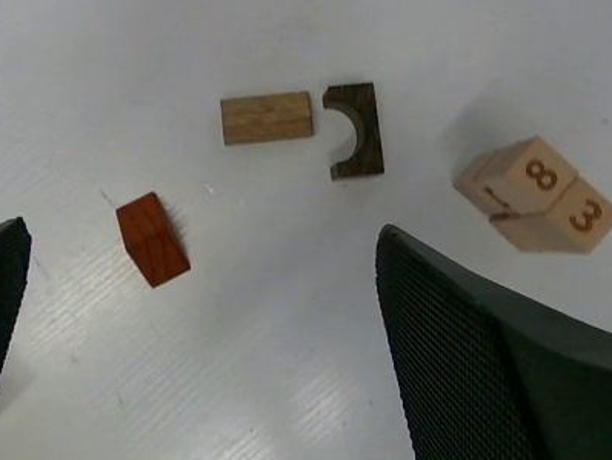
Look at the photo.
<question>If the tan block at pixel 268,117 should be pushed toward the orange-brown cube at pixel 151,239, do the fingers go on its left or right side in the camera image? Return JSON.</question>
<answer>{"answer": "right"}</answer>
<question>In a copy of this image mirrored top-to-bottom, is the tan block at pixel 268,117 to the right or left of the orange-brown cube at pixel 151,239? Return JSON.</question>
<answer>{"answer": "right"}</answer>
